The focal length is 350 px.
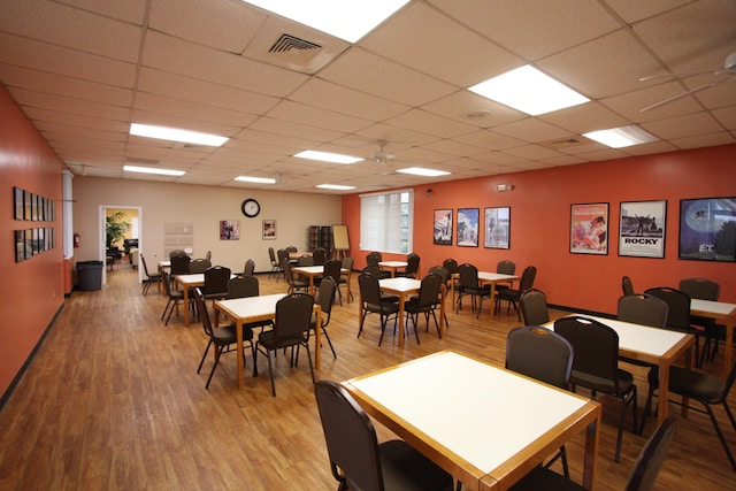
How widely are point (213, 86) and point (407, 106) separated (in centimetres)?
183

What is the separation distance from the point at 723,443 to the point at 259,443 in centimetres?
322

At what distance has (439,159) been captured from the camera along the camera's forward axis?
617 centimetres

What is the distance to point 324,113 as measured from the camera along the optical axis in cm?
378

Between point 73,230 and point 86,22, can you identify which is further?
point 73,230

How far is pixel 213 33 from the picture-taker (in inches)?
88.3

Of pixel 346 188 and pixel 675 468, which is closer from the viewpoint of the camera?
pixel 675 468

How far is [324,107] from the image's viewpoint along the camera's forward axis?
11.8ft

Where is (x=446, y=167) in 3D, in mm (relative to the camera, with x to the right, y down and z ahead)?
(1583, -1571, 6980)

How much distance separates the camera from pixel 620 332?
2.84 metres

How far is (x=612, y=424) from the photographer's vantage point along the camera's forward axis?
9.46ft

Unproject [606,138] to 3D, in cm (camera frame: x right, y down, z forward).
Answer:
(324, -145, 472)

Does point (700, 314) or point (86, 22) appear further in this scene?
point (700, 314)

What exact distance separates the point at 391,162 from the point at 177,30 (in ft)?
15.3

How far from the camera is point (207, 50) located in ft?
8.02

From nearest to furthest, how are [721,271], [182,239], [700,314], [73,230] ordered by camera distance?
[700,314] < [721,271] < [73,230] < [182,239]

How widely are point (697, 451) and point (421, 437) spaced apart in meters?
2.60

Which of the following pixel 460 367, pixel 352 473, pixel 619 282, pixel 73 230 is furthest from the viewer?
pixel 73 230

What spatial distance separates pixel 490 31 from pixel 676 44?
1.30m

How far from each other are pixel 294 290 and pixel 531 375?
20.0 ft

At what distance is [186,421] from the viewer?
2.86 metres

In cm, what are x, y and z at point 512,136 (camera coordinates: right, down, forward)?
(190, -144, 457)

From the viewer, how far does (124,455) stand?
7.96 ft
